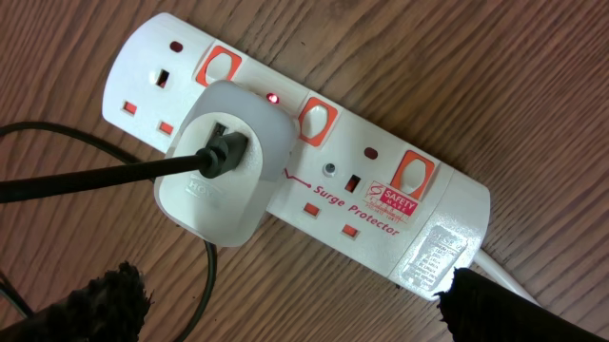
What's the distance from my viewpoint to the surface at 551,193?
Approximately 16.6 cm.
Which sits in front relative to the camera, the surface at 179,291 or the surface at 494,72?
The surface at 494,72.
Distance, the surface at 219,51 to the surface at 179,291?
Approximately 15.8 cm.
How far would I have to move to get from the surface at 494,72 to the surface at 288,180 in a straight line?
Approximately 12.0 cm.
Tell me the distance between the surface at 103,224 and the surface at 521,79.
Approximately 26.6 cm.
